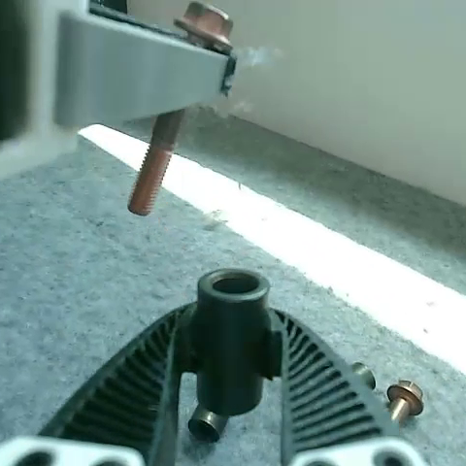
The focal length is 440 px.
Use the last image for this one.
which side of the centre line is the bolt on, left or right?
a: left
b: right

b

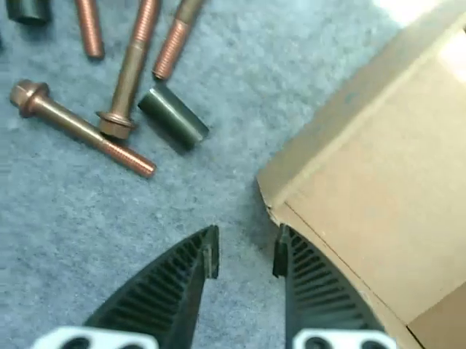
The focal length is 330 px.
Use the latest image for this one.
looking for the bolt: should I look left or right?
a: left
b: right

a

